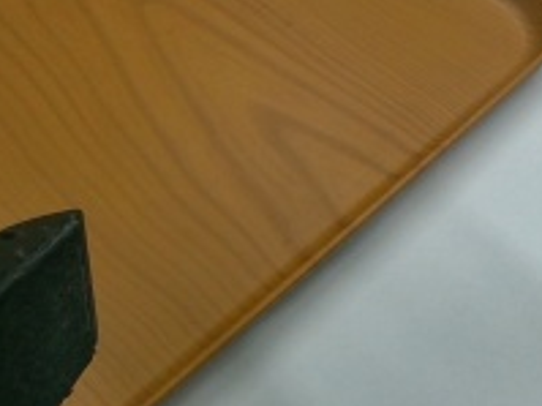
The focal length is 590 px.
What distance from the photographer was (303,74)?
0.750ft

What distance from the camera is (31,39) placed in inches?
9.60

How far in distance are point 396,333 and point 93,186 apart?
113mm

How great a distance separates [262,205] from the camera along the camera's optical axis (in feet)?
0.66

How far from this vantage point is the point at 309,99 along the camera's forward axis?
22.3 cm

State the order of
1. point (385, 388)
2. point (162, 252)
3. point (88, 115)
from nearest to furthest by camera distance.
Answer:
point (385, 388) < point (162, 252) < point (88, 115)

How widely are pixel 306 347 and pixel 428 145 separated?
3.35 inches

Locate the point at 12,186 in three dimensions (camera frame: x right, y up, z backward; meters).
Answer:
(-0.087, 0.006, -0.211)

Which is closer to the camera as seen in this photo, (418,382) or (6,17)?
(418,382)

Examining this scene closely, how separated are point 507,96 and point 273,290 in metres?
0.12

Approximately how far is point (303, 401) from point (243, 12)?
0.16 meters

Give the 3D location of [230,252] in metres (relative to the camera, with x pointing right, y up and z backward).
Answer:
(-0.013, -0.016, -0.195)

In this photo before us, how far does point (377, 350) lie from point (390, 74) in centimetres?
10.7

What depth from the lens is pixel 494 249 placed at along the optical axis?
192 mm

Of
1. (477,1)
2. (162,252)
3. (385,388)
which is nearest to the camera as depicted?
(385,388)

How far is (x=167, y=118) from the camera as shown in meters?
0.22

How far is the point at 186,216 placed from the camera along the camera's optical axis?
202 millimetres

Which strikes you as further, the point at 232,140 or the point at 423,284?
the point at 232,140

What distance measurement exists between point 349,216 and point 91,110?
104mm

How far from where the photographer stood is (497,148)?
0.21 m

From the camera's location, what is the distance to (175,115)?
222mm

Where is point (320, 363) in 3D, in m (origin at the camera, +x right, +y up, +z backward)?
(0.015, -0.048, -0.178)

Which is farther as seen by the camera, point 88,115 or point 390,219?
point 88,115
